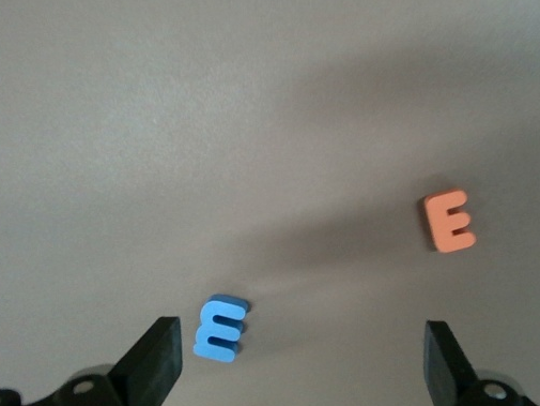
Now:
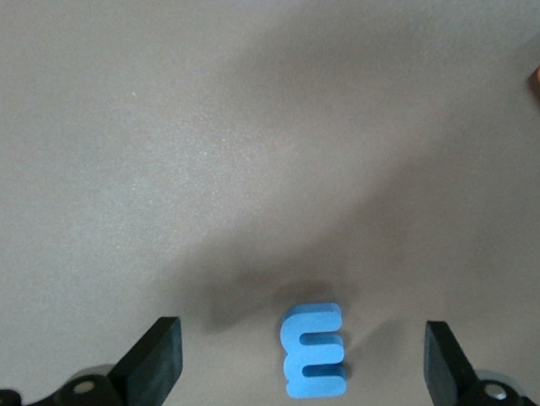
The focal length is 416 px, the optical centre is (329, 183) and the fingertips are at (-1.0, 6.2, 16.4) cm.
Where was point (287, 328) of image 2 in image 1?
[206, 308]
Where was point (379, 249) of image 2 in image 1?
[285, 275]
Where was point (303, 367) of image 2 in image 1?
[209, 337]
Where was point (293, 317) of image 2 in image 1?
[213, 302]
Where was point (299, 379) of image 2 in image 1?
[204, 344]
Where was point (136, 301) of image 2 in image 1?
[112, 257]
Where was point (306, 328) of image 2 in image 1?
[219, 312]
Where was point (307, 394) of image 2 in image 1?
[206, 355]
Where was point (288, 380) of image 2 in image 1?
[196, 342]
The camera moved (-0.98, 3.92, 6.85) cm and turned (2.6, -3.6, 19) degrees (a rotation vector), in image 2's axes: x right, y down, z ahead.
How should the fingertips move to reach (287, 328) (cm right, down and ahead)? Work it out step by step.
Same point in image 1: (206, 308)
Lens distortion: small
Without the rotation = (206, 308) rotated by (-2.6, 3.6, -19) degrees = (282, 356)
Disparity in y = 356 - 328 = 28 px
Pixels from centre = 356 - 183 = 173 px
Depth = (focal length · move down - pixels from centre · move ahead) / disparity = (416 · 3.92 - 173 · 6.85) / 28 = (1630.72 - 1185.05) / 28 = 445.67 / 28 = 15.9 cm
Right of the camera = (x - centre x) · depth / focal length = (287 - 329) · 15.9 / 416 = -1.6 cm
Down from the camera = (y - centre y) · depth / focal length = (328 - 183) · 15.9 / 416 = 5.5 cm
Offset = (right, down, depth) - fingertips = (-1.6, 5.5, 15.9) - (-1.0, 6.2, 16.4) = (-0.6, -0.7, -0.5) cm
Would the fingertips close on that exact spot? yes
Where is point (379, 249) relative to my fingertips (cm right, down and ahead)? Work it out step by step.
Same point in image 1: (285, 275)
Lens distortion: small
Without the rotation = (285, 275) rotated by (-2.6, 3.6, -19) degrees = (346, 300)
Disparity in y = 300 - 249 = 51 px
Pixels from centre = 300 - 183 = 117 px
Depth = (focal length · move down - pixels from centre · move ahead) / disparity = (416 · 3.92 - 117 · 6.85) / 51 = (1630.72 - 801.45) / 51 = 829.27 / 51 = 16.3 cm
Right of the camera = (x - centre x) · depth / focal length = (379 - 329) · 16.3 / 416 = 2.0 cm
Down from the camera = (y - centre y) · depth / focal length = (249 - 183) · 16.3 / 416 = 2.6 cm
Offset = (right, down, depth) - fingertips = (2.0, 2.6, 16.3) - (-1.0, 6.2, 16.4) = (3.0, -3.6, -0.1) cm
Would the fingertips close on that exact spot? no
